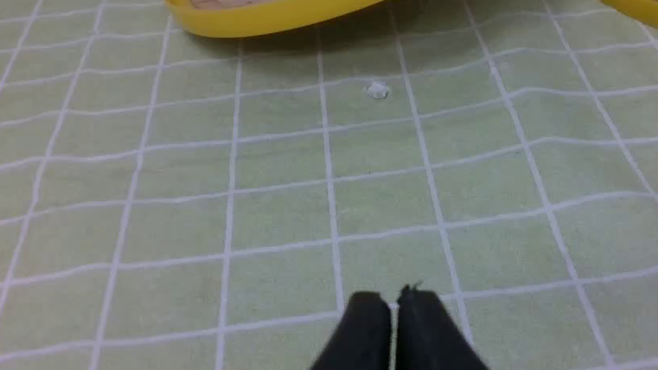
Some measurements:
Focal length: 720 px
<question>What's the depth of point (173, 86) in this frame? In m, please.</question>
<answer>That's 0.412 m.</answer>
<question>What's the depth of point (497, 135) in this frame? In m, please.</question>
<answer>That's 0.350 m.</answer>
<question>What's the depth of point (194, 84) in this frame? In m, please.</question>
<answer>That's 0.410 m.</answer>
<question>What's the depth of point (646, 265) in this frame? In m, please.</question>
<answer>That's 0.284 m.</answer>
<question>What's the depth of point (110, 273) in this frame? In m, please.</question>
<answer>That's 0.315 m.</answer>
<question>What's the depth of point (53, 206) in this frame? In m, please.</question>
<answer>That's 0.349 m.</answer>
